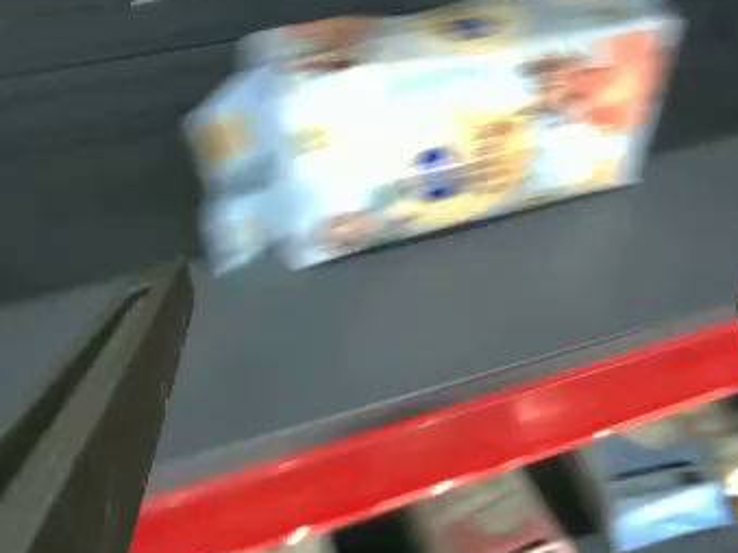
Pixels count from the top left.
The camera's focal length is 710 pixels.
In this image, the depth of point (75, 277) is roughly 41.9 cm.
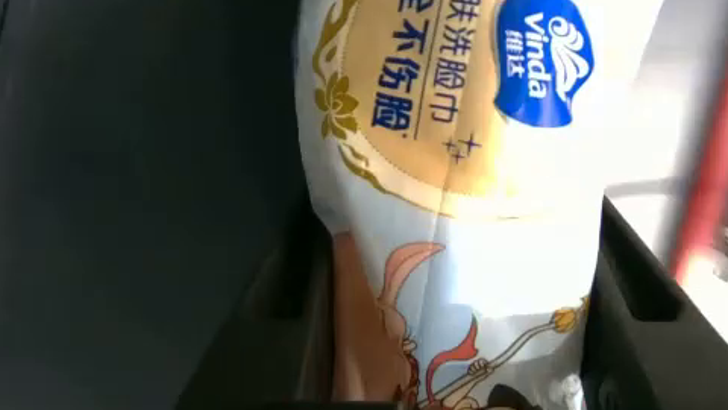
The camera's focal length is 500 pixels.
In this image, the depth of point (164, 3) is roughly 21.2 cm.
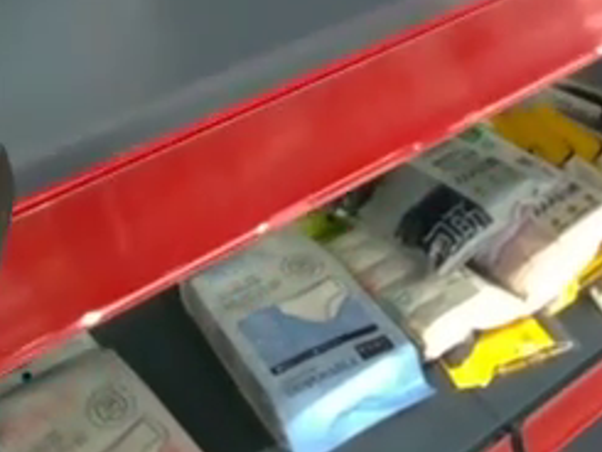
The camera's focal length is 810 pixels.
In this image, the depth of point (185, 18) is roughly 25.2 cm.
